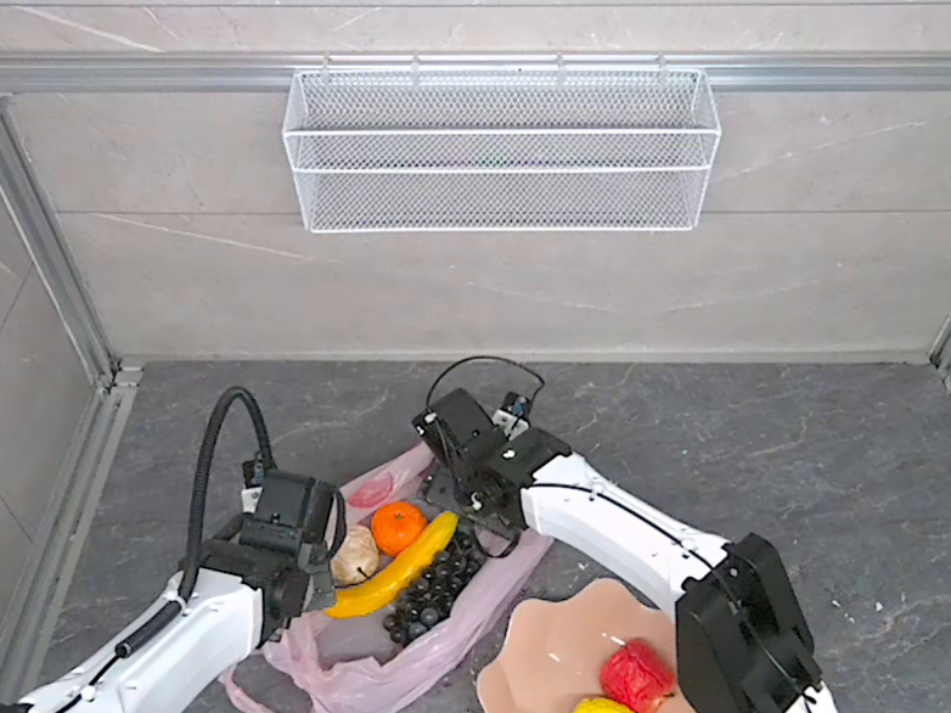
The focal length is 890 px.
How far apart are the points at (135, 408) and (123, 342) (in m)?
0.121
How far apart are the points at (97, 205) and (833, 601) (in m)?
0.990
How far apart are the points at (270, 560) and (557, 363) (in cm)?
66.6
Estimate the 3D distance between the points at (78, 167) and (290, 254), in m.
0.261
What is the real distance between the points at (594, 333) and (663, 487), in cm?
26.2
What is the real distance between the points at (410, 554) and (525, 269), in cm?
41.1
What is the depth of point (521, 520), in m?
0.775
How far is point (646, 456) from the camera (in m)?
1.129
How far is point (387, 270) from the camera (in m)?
1.160
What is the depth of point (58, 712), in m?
0.468
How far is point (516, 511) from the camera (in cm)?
77.6
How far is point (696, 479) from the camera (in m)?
1.106
